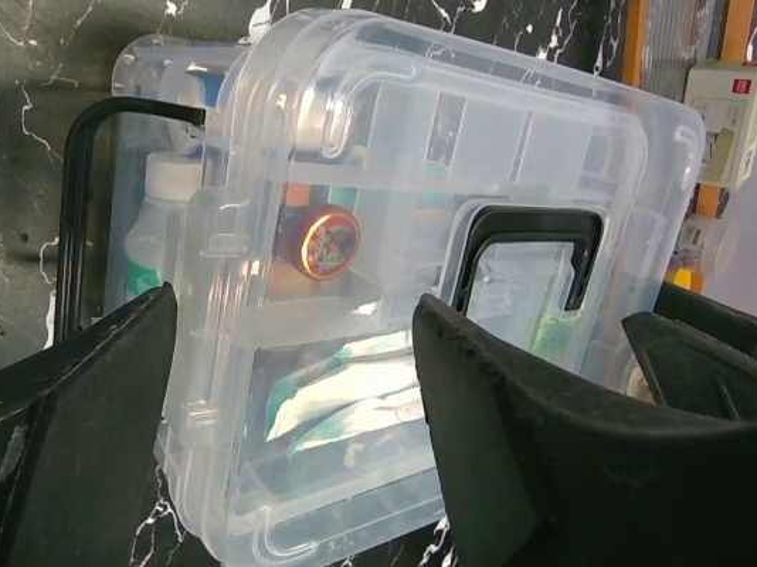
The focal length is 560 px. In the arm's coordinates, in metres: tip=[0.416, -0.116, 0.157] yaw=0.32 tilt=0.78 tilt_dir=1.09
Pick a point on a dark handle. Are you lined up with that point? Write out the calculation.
Dark handle: pixel (80, 138)
Spot straight below the gripper: (273, 289)
Offset right in the image: about -0.032 m
Offset up in the image: about 0.037 m
Image right, in the arm's axes = (cos(yaw), sin(yaw)) = (cos(0.32), sin(0.32)) = (0.949, 0.315)
Image up, in the arm's axes = (-sin(yaw), cos(yaw)) = (-0.315, 0.949)
Move = offset right * image right + offset up * image up = -0.032 * (0.949, 0.315) + 0.037 * (-0.315, 0.949) = (-0.042, 0.025) m
Target = tip + move = (0.416, -0.116) + (-0.042, 0.025) = (0.374, -0.091) m
Length of the move = sqrt((-0.042)^2 + 0.025^2) = 0.049 m
Lined up (within 0.02 m)? 0.049 >= 0.02, so no
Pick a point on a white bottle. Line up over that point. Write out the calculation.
White bottle: pixel (153, 247)
Spot straight below the gripper: (273, 289)
Offset right in the image: about 0.000 m
Offset up in the image: about -0.019 m (as if seen from straight overhead; perspective puts the point's pixel above the landing spot)
Image right, in the arm's axes = (cos(yaw), sin(yaw)) = (cos(0.32), sin(0.32)) = (0.949, 0.315)
Image up, in the arm's axes = (-sin(yaw), cos(yaw)) = (-0.315, 0.949)
Move = offset right * image right + offset up * image up = 0.000 * (0.949, 0.315) + (-0.019) * (-0.315, 0.949) = (0.006, -0.018) m
Target = tip + move = (0.416, -0.116) + (0.006, -0.018) = (0.422, -0.134) m
Length of the move = sqrt(0.006^2 + (-0.018)^2) = 0.019 m
Lined up already (within 0.02 m)? 0.019 < 0.02, so yes
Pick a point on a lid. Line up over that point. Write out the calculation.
Lid: pixel (172, 176)
Spot straight below the gripper: (273, 289)
Offset right in the image: about 0.010 m (as if seen from straight overhead; perspective puts the point's pixel left of the landing spot)
Offset up in the image: about 0.011 m
Image right, in the arm's axes = (cos(yaw), sin(yaw)) = (cos(0.32), sin(0.32)) = (0.949, 0.315)
Image up, in the arm's axes = (-sin(yaw), cos(yaw)) = (-0.315, 0.949)
Move = offset right * image right + offset up * image up = 0.010 * (0.949, 0.315) + 0.011 * (-0.315, 0.949) = (0.006, 0.014) m
Target = tip + move = (0.416, -0.116) + (0.006, 0.014) = (0.422, -0.102) m
Length of the move = sqrt(0.006^2 + 0.014^2) = 0.015 m
Lined up already (within 0.02 m)? 0.015 < 0.02, so yes
